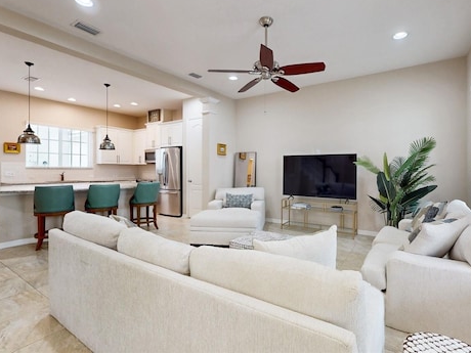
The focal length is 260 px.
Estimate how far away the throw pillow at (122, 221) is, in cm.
218.2
